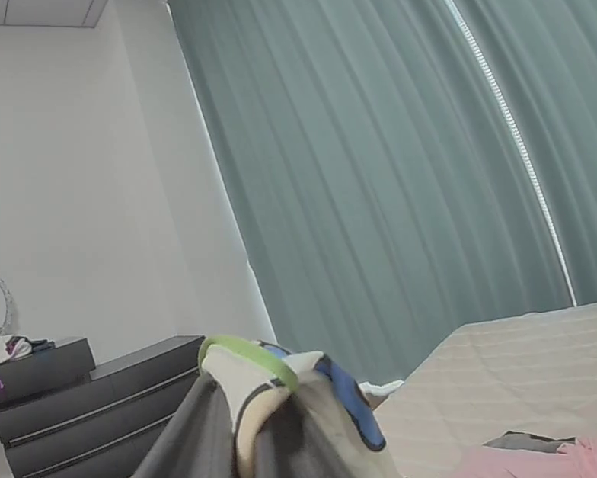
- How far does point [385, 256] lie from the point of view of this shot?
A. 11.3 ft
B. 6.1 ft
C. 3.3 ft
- B. 6.1 ft
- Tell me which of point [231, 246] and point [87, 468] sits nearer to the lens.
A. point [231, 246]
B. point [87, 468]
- B. point [87, 468]
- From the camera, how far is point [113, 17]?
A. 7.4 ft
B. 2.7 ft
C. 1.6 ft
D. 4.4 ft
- A. 7.4 ft
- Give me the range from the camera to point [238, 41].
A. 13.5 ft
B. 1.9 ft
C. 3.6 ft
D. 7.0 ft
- D. 7.0 ft
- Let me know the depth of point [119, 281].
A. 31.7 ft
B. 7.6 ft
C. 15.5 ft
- B. 7.6 ft
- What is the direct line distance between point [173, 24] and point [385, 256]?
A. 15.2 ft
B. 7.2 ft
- B. 7.2 ft
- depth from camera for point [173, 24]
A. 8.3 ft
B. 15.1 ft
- A. 8.3 ft
